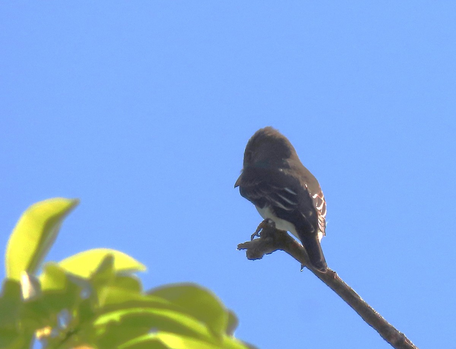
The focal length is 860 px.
What is the distance between the camera and pixel (252, 195)? Answer in cm. Round it. Estimated at 71 centimetres.
Okay, pixel (49, 233) versus the bird at (285, 190): which one's closer to the camera? Pixel (49, 233) is closest.
What distance is pixel (105, 283) from the camera at? Answer in cm. Round it. Its depth is about 29 centimetres.
Tell me the distance between the bird at (285, 190) and pixel (252, 195). Answer in cm. Round it. Roughly 4 centimetres.
What's the depth to pixel (41, 242)? Answer in cm. Round it. It's 30 centimetres away.
Estimate how far pixel (105, 283) lies from pixel (41, 242) in the physical scene. Answer in cm. Round it. Around 3 centimetres, point to point.
